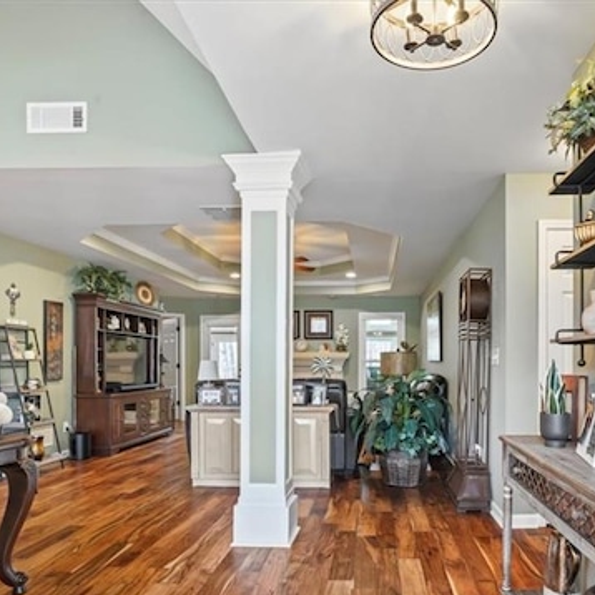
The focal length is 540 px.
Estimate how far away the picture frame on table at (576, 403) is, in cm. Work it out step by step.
Edges: (568, 373), (577, 439)
True size: about 25.8 cm
Size in the image = sqrt((577 - 568)^2 + (439 - 373)^2) = 67 px
Depth = focal length * true size / size in the image = 540 * 25.8 / 67 = 207.9 cm
